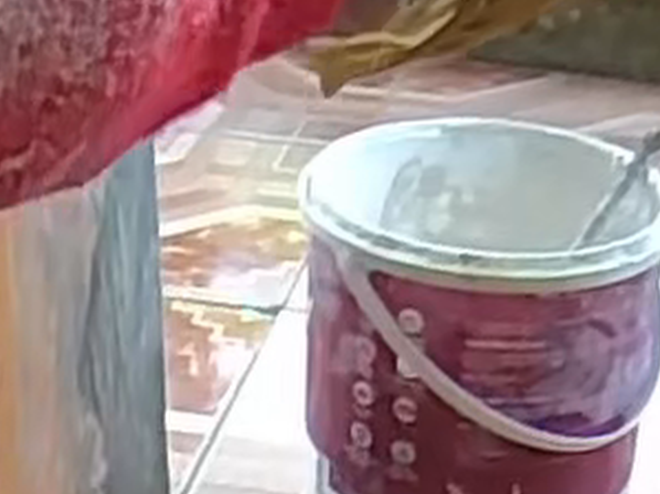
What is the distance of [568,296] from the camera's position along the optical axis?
25.73 inches

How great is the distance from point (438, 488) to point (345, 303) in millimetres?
99

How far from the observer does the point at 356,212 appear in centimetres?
83.1

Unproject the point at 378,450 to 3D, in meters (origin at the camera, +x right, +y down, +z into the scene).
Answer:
(0.023, 0.098, 0.702)

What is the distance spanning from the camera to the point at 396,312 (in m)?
0.664

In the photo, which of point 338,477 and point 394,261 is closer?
point 394,261

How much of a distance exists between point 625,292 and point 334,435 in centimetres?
16.0

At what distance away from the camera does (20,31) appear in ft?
0.643

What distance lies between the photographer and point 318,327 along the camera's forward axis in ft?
2.351

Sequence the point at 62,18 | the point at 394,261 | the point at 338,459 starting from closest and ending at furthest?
the point at 62,18 < the point at 394,261 < the point at 338,459

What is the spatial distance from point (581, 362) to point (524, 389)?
3.0 centimetres

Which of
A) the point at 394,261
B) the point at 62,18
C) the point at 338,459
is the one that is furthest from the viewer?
the point at 338,459

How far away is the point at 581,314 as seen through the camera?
2.162ft

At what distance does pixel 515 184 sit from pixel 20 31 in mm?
631

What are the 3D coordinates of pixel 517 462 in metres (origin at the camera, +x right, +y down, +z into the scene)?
(0.088, 0.102, 0.688)

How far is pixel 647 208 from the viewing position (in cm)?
74.7

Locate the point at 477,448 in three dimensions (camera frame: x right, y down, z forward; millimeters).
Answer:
(69, 95, 684)

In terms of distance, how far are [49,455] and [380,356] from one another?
196 mm

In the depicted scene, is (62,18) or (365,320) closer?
(62,18)

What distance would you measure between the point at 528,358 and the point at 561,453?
60mm

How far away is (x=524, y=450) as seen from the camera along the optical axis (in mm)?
687

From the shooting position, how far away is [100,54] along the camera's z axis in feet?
0.663
